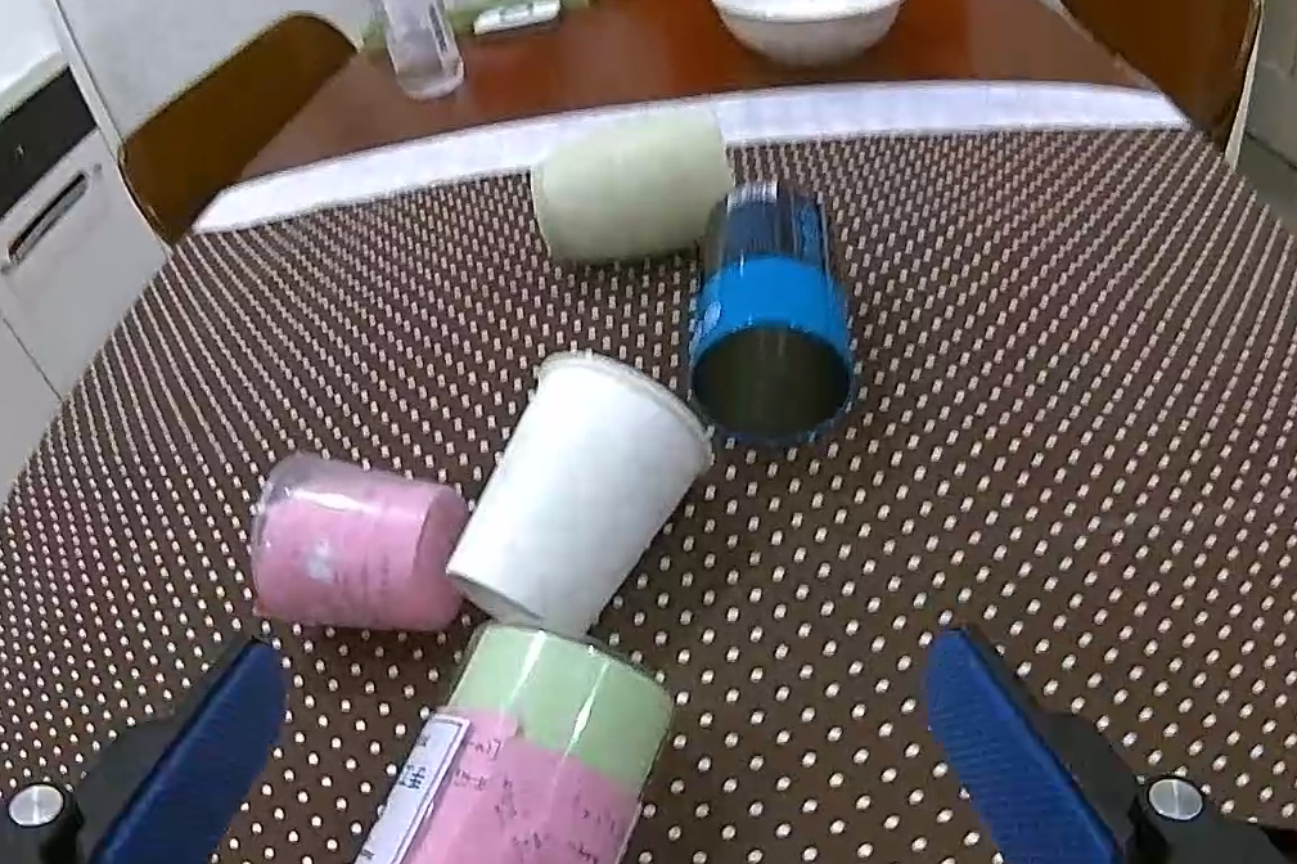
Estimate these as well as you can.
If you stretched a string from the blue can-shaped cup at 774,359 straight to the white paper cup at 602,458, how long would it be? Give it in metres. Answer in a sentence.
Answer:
The Euclidean distance from the blue can-shaped cup at 774,359 to the white paper cup at 602,458 measures 0.082 metres.
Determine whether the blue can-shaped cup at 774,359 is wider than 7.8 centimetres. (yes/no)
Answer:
No.
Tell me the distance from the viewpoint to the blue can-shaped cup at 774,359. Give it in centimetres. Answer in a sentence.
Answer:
The camera is separated from the blue can-shaped cup at 774,359 by 30.2 centimetres.
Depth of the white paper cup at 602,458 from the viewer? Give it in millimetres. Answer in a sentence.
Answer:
The white paper cup at 602,458 has a depth from the camera of 270 millimetres.
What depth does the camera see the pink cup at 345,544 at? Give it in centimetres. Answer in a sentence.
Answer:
The pink cup at 345,544 appears at a camera distance of 27.2 centimetres.
